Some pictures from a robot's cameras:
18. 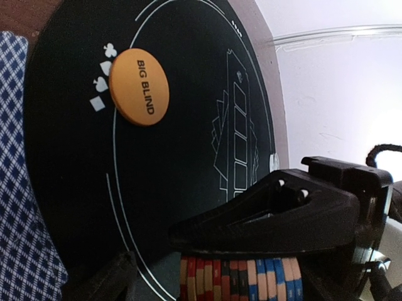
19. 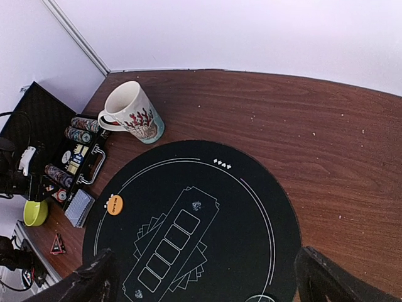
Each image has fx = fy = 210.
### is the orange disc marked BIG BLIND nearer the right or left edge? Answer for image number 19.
left

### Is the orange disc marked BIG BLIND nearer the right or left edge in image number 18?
left

